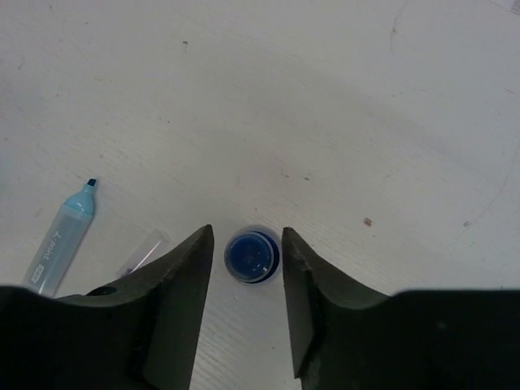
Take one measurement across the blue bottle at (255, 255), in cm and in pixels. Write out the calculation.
Physical span ≈ 2.4 cm
Opposite edges: (224, 255), (280, 255)
Span in the image = 280 − 224 = 56 px
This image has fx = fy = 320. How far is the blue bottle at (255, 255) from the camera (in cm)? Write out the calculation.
Depth = focal length × physical span ÷ span in the image = 320 × 2.4 ÷ 56 = 13.7 cm
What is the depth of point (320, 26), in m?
0.26
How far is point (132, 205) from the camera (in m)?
0.24
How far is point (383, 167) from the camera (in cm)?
24.3
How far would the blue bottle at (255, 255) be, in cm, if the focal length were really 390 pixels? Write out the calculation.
Depth = focal length × physical span ÷ span in the image = 390 × 2.4 ÷ 56 = 16.7 cm
